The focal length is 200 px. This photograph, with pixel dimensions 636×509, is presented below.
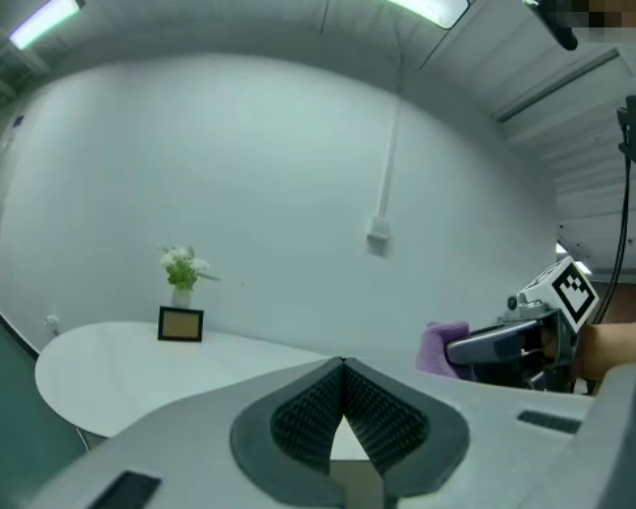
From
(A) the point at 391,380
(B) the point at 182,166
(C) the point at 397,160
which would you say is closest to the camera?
(A) the point at 391,380

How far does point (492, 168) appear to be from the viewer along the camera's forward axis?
1006 mm

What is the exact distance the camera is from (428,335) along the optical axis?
7.00 inches

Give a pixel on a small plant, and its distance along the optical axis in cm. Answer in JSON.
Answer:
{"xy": [182, 270], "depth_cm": 58.6}

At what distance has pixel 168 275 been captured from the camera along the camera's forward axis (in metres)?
0.580

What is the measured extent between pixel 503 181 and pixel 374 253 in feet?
3.853

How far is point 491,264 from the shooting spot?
961mm

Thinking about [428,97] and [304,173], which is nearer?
[304,173]

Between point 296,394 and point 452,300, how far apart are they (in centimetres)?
112.8

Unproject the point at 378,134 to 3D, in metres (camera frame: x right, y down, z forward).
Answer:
(0.298, -0.619, 0.896)

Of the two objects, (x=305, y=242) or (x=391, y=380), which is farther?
(x=305, y=242)

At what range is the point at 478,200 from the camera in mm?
965

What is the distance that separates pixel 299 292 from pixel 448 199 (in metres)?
0.919

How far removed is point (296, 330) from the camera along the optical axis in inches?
31.57

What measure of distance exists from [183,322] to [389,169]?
1.075 metres

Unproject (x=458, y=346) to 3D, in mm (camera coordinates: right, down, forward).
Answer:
(137, 90, 155)

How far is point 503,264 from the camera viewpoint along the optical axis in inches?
38.59

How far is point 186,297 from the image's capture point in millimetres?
625
